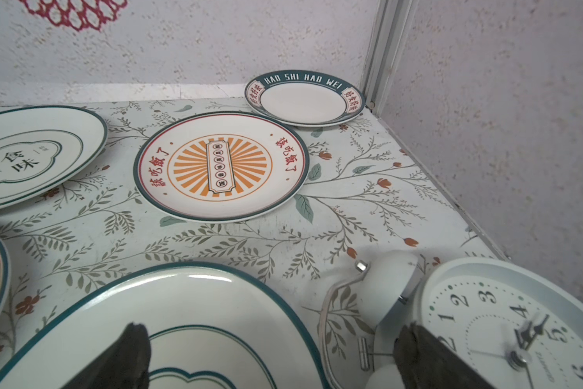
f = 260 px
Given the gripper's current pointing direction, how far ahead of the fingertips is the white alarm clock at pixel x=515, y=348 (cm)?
The along-axis distance from the fingertips to the white alarm clock at pixel x=515, y=348 works out to 2.1 cm.
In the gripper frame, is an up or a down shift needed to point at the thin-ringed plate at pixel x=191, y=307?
For pointing at the thin-ringed plate at pixel x=191, y=307, the required vertical shift in the gripper's frame is down.
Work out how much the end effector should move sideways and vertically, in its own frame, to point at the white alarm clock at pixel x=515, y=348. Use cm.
In the gripper's frame, pointing the fingers straight at the white alarm clock at pixel x=515, y=348 calls for a shift of 12.0 cm right and 3.8 cm down.
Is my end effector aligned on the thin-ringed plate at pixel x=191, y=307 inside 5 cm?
Nope
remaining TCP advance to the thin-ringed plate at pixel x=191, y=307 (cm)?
Moving straight along its axis, the tool tip reaches the level of the thin-ringed plate at pixel x=191, y=307 after 6.7 cm.
